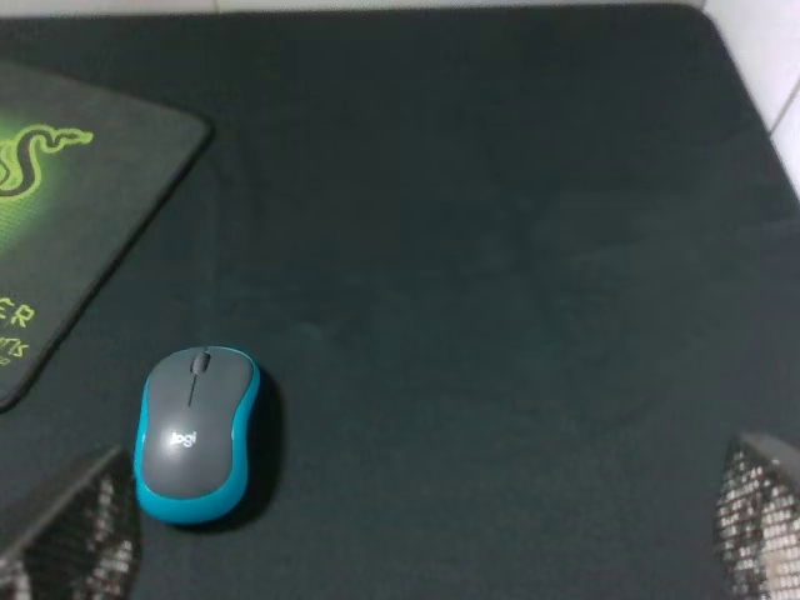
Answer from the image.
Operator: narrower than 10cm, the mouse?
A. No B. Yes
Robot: B
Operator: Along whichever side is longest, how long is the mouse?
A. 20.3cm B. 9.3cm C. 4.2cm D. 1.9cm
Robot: B
